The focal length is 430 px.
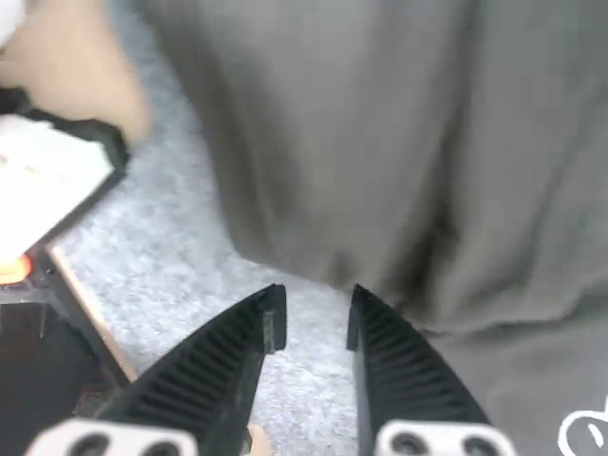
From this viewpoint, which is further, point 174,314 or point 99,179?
point 174,314

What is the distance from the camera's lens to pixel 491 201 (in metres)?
0.135

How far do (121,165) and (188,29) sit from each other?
50 millimetres

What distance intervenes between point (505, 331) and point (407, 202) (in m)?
0.066

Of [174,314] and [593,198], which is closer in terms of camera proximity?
[593,198]

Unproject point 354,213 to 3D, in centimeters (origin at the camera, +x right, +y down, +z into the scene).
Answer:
(1.4, -0.5, 14.3)

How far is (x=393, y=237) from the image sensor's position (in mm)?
148

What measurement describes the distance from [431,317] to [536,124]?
0.074 meters

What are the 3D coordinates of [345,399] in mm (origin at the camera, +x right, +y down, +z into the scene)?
(16, 82, 206)

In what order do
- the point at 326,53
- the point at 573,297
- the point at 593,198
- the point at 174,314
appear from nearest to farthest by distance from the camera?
the point at 326,53
the point at 593,198
the point at 573,297
the point at 174,314

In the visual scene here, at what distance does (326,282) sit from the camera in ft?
0.535

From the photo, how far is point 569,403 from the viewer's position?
7.03 inches

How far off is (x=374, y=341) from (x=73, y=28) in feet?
0.388

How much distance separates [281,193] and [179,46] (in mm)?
52

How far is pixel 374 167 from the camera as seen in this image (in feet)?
0.437

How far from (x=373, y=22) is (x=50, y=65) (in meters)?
0.095

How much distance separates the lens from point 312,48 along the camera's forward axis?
114 mm

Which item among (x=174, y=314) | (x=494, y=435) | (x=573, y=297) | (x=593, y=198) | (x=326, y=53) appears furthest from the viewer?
(x=174, y=314)

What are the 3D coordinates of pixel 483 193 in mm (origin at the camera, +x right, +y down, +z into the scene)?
(53, -11, 134)

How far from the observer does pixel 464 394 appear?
0.288 ft

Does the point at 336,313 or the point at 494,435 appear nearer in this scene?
the point at 494,435

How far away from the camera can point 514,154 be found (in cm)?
12.7

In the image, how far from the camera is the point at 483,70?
115mm
